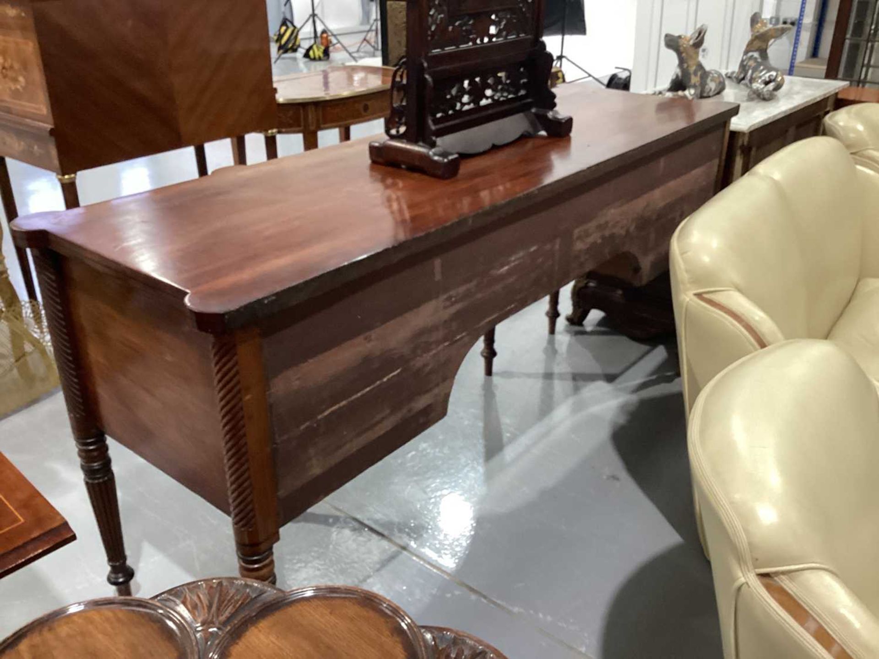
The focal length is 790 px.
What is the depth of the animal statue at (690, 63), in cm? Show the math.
Edge pixels: (701, 25), (701, 98)
Real size ≈ 24.3 cm
Size in pixels = 98 - 25 = 73 px
Distance = focal length · real size / size in pixels = 790 · 24.3 / 73 = 263.0 cm
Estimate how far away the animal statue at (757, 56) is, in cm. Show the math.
Edge pixels: (788, 24), (757, 98)
Real size ≈ 27.8 cm
Size in pixels = √((788 - 757)² + (98 - 24)²) = 80 px
Distance = focal length · real size / size in pixels = 790 · 27.8 / 80 = 274.5 cm
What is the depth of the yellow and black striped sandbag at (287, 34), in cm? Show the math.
Edge pixels: (285, 18), (288, 53)
Real size ≈ 36.0 cm
Size in pixels = √((288 - 285)² + (53 - 18)²) = 35 px
Distance = focal length · real size / size in pixels = 790 · 36.0 / 35 = 812.6 cm
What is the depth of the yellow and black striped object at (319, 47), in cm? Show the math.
Edge pixels: (323, 29), (323, 60)
Real size ≈ 30.3 cm
Size in pixels = 60 - 29 = 31 px
Distance = focal length · real size / size in pixels = 790 · 30.3 / 31 = 772.2 cm
